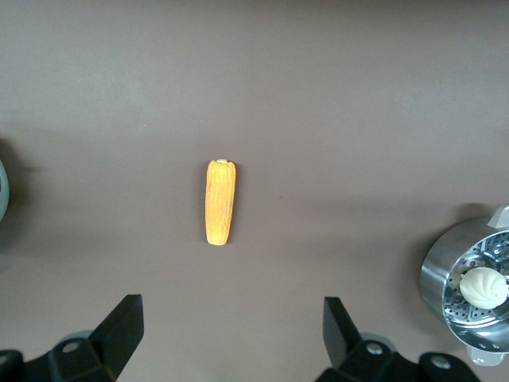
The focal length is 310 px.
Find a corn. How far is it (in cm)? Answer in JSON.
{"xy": [220, 201], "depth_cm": 53.5}
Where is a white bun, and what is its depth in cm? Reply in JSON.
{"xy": [483, 286], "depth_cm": 58.2}
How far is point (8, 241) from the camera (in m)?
0.590
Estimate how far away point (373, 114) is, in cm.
55.8
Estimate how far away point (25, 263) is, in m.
0.599
